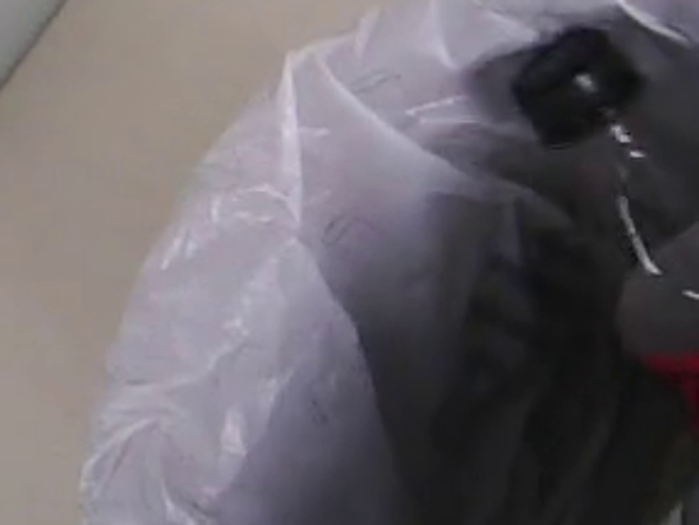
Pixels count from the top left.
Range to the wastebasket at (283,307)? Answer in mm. 355 mm
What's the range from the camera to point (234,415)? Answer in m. 0.357 m
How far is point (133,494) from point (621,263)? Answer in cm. 18.1 cm
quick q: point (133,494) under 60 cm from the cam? yes
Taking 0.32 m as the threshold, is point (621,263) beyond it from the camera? yes
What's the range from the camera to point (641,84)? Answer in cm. 33.5 cm
